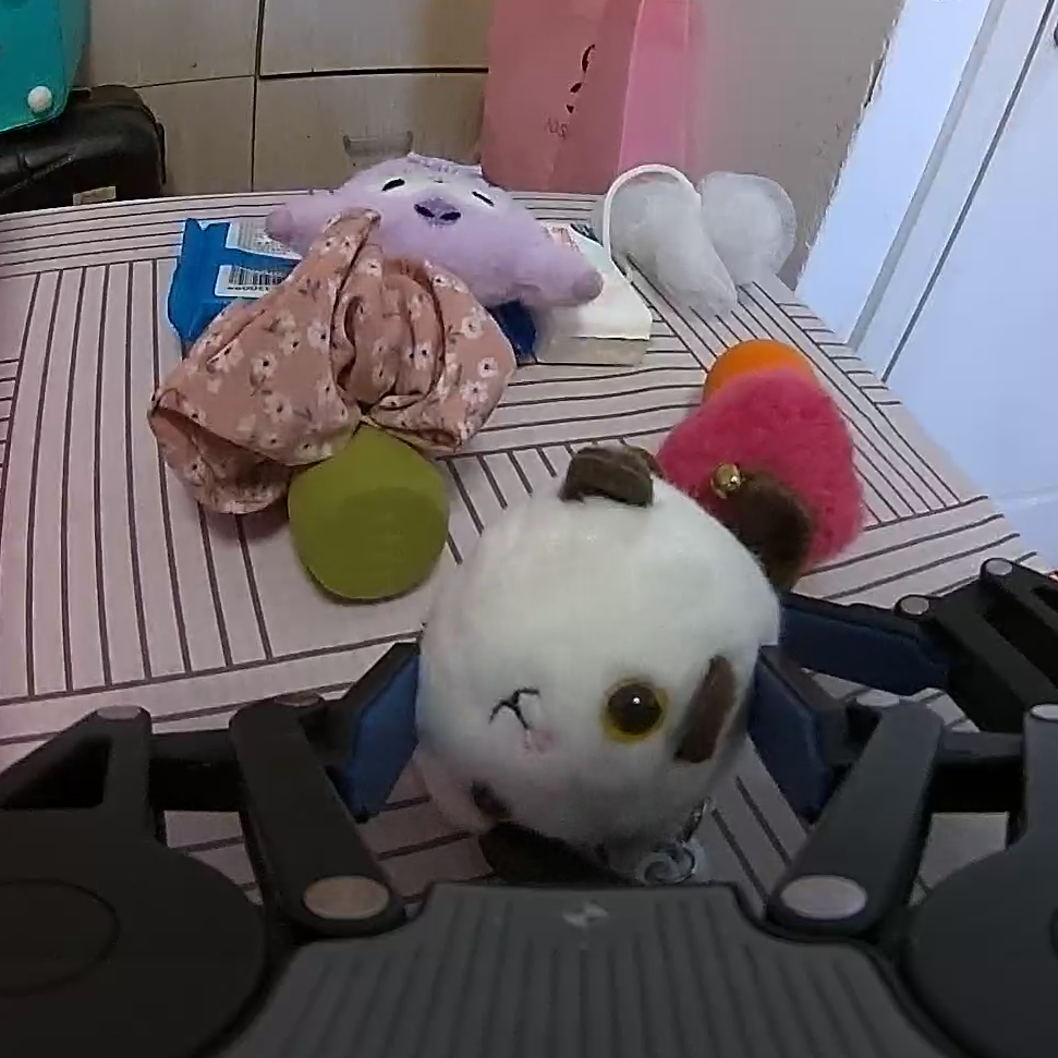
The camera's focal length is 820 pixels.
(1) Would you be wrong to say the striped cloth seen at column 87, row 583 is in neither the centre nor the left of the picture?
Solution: yes
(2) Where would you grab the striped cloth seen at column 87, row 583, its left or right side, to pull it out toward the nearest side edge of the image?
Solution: left
